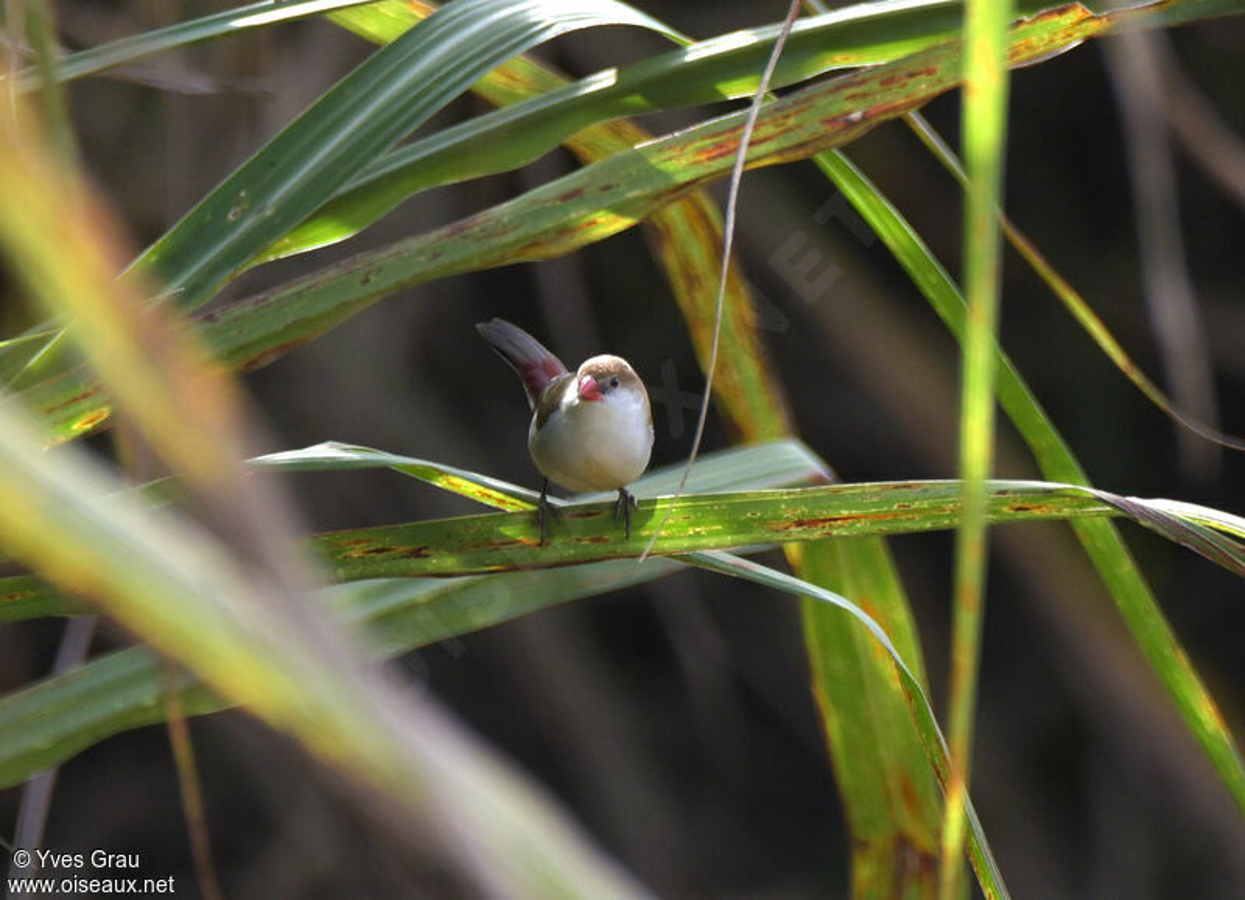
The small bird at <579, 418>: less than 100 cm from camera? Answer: Yes.
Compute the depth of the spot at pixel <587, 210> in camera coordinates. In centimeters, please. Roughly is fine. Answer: About 49 cm.
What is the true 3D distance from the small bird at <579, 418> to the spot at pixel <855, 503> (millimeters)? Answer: Straight line: 199 mm.
